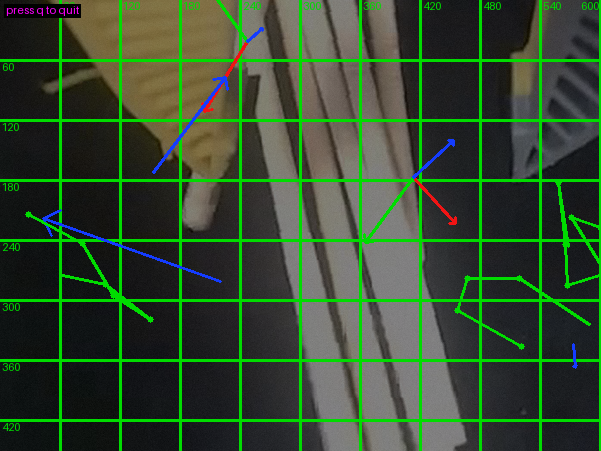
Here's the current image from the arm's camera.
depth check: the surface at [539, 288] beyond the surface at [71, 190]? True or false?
False.

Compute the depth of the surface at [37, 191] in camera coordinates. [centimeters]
Maybe 17.5 centimeters.

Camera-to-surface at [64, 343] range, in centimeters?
Roughly 15.8 centimeters.

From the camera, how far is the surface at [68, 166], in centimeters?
17.6 centimeters, roughly.

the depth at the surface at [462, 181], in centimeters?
15.7 centimeters.

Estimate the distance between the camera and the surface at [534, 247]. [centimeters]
Around 14.8 centimeters.

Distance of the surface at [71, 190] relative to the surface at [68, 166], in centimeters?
About 0.6 centimeters apart.

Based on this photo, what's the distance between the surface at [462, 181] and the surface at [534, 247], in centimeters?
I'd say 2.0 centimeters.

